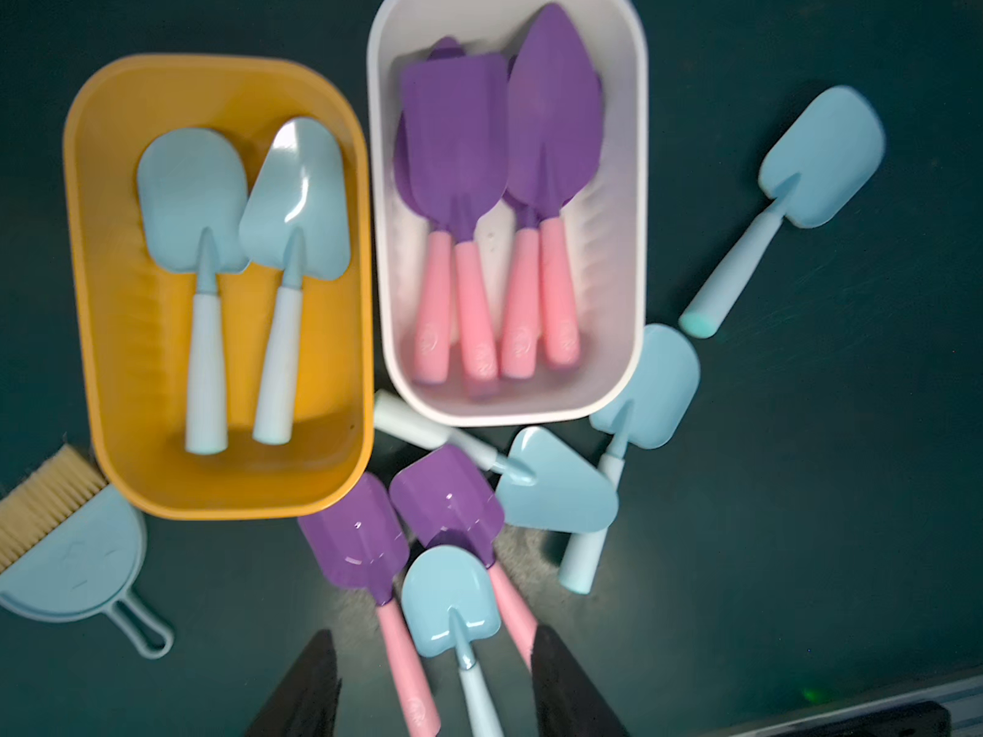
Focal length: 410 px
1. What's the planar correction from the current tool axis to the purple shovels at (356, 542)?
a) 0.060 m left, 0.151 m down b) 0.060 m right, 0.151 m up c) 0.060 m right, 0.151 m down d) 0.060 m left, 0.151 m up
a
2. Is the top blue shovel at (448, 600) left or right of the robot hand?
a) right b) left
a
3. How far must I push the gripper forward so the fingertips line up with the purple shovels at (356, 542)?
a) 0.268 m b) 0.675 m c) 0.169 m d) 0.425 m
c
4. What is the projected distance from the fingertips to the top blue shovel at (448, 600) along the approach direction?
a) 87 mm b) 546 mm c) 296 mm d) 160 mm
d
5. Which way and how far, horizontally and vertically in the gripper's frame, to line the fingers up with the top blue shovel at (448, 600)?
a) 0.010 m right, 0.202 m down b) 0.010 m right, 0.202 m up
a
